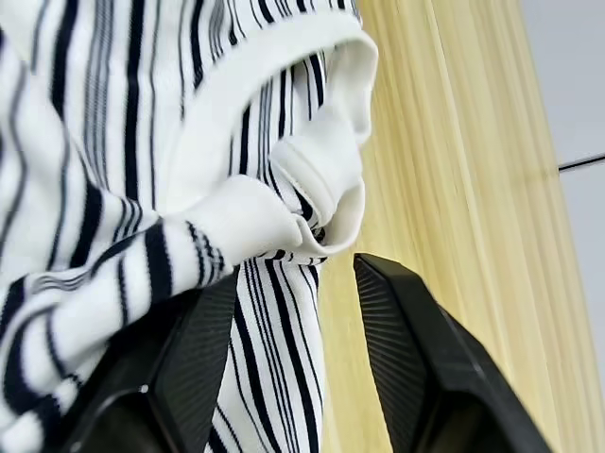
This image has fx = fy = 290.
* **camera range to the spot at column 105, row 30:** 3.2 in
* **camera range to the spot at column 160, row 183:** 3.4 in
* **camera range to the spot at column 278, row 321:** 4.5 in
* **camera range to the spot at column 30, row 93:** 2.7 in
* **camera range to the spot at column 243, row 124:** 4.1 in
